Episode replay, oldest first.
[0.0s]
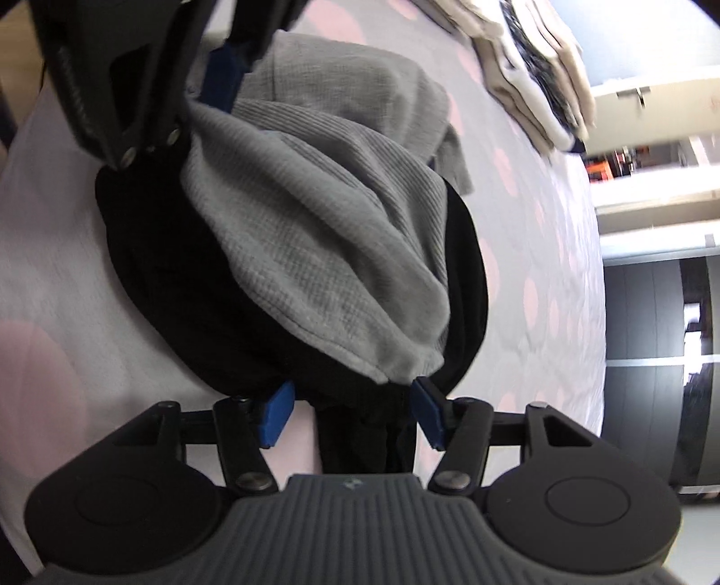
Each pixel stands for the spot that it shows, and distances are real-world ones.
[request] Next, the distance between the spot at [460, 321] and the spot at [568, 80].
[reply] Roughly 53.1 cm
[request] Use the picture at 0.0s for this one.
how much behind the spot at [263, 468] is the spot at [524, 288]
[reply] Roughly 38.1 cm
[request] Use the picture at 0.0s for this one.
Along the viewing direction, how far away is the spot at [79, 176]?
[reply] Roughly 11.7 cm
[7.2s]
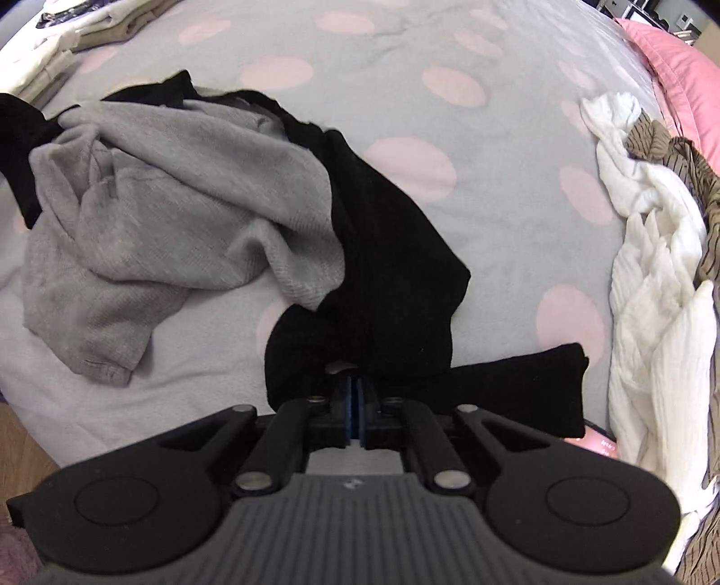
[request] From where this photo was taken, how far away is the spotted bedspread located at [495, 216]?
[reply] Roughly 24.6 cm
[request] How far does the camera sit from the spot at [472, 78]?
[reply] Roughly 31.1 cm
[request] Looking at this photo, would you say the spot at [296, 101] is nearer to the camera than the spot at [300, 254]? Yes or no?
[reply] No
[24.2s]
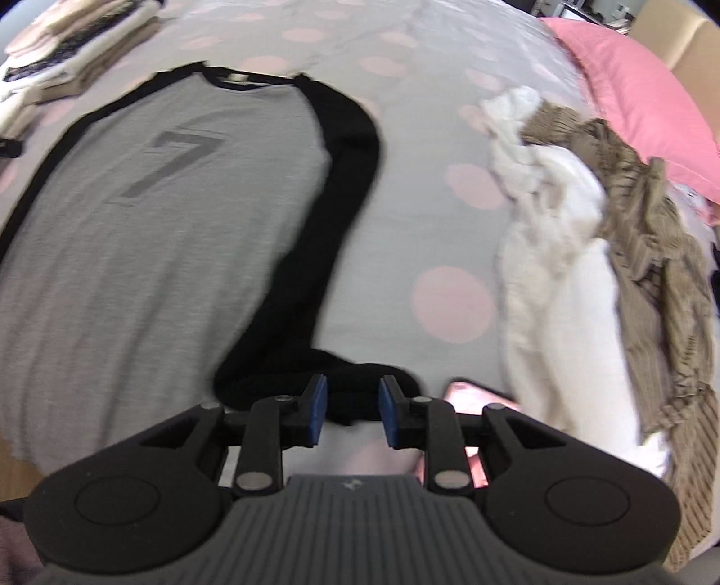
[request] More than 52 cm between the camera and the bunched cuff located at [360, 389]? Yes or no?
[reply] No
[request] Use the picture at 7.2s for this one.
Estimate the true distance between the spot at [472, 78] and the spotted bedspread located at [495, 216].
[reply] Roughly 20.5 cm
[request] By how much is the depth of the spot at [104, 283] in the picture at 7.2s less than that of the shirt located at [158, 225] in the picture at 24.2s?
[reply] 10.3 cm
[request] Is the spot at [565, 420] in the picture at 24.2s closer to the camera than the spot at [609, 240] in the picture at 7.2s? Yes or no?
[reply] Yes
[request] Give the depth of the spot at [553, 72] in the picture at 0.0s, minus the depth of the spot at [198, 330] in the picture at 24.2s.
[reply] 15.1 cm
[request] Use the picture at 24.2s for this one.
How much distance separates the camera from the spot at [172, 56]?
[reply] Roughly 40.7 cm
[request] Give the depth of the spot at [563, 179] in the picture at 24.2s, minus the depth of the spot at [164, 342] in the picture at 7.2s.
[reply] 8.8 cm
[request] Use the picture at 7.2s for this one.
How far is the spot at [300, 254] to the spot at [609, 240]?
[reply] Roughly 28.6 cm
